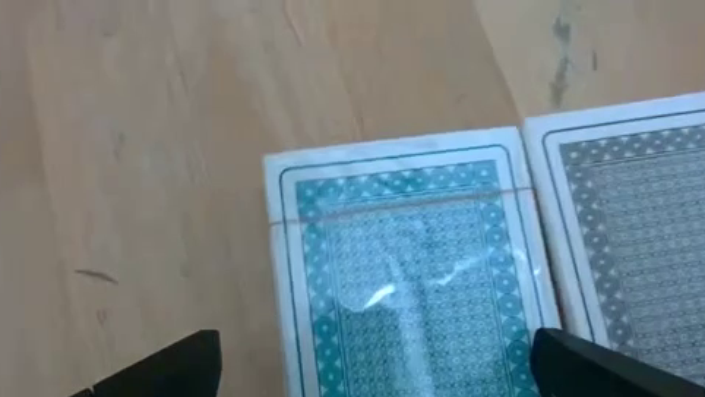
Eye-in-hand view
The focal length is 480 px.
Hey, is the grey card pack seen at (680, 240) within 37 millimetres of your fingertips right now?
No
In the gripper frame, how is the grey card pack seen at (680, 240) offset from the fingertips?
75 millimetres right, 21 millimetres up and 14 millimetres forward
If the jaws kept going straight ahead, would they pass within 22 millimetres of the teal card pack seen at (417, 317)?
Yes
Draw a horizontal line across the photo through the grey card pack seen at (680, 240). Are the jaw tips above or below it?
Below
